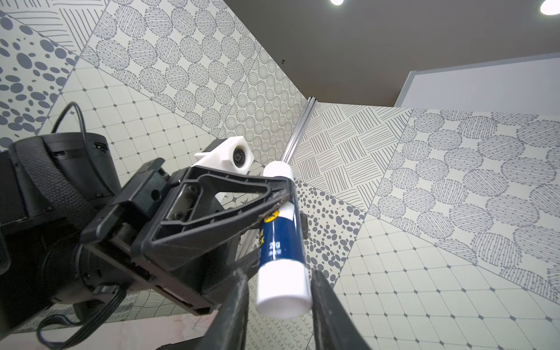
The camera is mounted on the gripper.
the dark blue label z-depth - 9.7 cm
the glue stick est. width - 2.1 cm
the glue stick depth (from camera) - 8.3 cm
distance from the dark blue label at (281, 238) to the glue stick at (283, 281) - 1.9 cm
